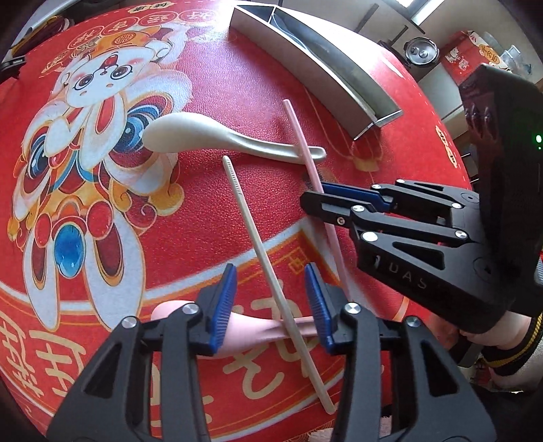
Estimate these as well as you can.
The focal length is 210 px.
Straight-line distance, the pink spoon at [258, 335] to the white spoon at [190, 133]: 14.0 cm.
The Euclidean distance from the red printed tablecloth at [210, 211] to the cream chopstick at [251, 231] measures 3.5 cm.
Measured from the camera, the red printed tablecloth at [210, 211] is 14.2 cm away.
Looking through the camera, the spot at pixel [169, 225] is about 13.0 cm away.
From the viewpoint of this photo, the cream chopstick at [251, 231] is 13.0 cm away.
In the depth comparison of the spot at pixel [398, 80] and the pink spoon at [258, 335], the closer one is the pink spoon at [258, 335].
